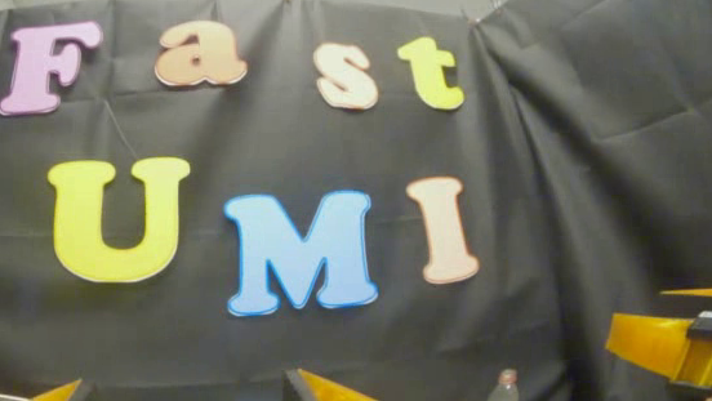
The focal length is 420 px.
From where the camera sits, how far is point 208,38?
1101 millimetres

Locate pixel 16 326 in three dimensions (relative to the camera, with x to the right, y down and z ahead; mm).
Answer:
(-739, 356, 664)

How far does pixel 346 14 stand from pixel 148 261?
1.116 m

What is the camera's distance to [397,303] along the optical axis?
1031 millimetres

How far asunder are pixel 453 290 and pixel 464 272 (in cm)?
6.7

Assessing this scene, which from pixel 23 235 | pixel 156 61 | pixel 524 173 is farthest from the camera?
pixel 524 173

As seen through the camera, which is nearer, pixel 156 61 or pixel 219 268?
pixel 219 268

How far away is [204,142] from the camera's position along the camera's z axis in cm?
98.4

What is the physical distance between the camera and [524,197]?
1261 mm

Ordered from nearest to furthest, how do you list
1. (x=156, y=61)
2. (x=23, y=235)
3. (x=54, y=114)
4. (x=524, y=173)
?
(x=23, y=235), (x=54, y=114), (x=156, y=61), (x=524, y=173)

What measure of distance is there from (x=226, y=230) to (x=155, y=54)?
63.3 centimetres

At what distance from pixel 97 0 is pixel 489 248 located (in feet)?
5.079

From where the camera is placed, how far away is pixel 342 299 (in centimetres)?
98.5

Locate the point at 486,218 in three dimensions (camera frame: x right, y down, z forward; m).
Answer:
(0.404, 0.060, 1.206)

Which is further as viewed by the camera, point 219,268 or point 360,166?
point 360,166

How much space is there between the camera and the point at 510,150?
130.4 cm

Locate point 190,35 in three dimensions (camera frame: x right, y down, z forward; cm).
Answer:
(-46.2, -57.7, 108.6)

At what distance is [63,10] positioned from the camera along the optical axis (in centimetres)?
98.6

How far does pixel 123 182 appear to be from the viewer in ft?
2.877

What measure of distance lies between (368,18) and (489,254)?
3.126 ft

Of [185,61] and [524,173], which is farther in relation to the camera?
[524,173]

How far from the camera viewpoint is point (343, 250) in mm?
1025

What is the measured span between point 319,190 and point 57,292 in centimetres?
70.6
